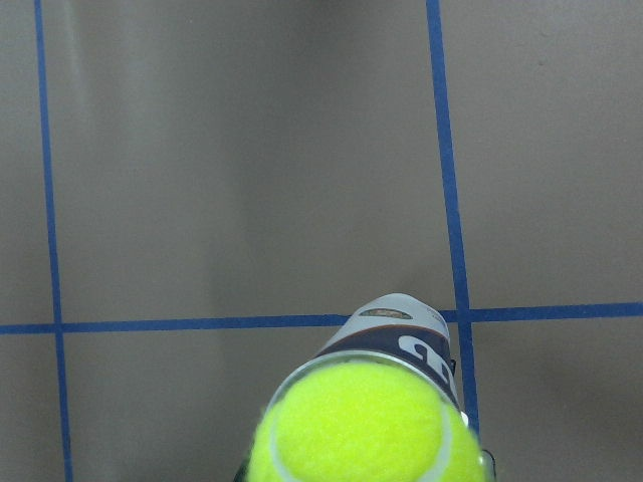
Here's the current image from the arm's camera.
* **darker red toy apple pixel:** no darker red toy apple visible
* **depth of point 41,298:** 48.6 cm
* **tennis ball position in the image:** 362,428
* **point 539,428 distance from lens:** 34.9 cm
